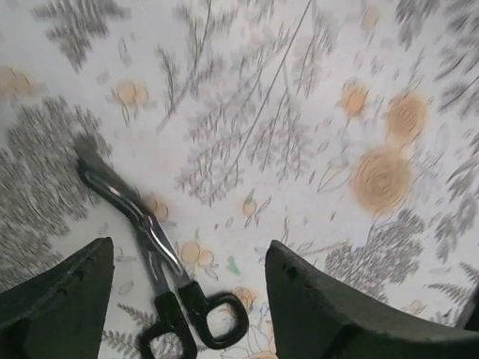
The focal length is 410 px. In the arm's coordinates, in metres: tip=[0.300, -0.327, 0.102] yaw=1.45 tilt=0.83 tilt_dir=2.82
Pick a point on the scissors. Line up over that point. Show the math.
Scissors: at (100, 179)
Going straight down, the gripper lands at: (159, 223)
Error right in the image: about -0.031 m
Error up in the image: about 0.024 m
Image right, in the arm's axes = (cos(yaw), sin(yaw)) = (cos(1.45), sin(1.45)) = (0.121, 0.993)
Image up, in the arm's axes = (-sin(yaw), cos(yaw)) = (-0.993, 0.121)
Move = error right * image right + error up * image up = -0.031 * (0.121, 0.993) + 0.024 * (-0.993, 0.121) = (-0.028, -0.028) m
New position = tip + move = (0.300, -0.327) + (-0.028, -0.028) = (0.272, -0.355) m
Distance to move = sqrt((-0.028)^2 + (-0.028)^2) = 0.040 m
Lined up already (within 0.02 m)? 0.040 >= 0.02, so no
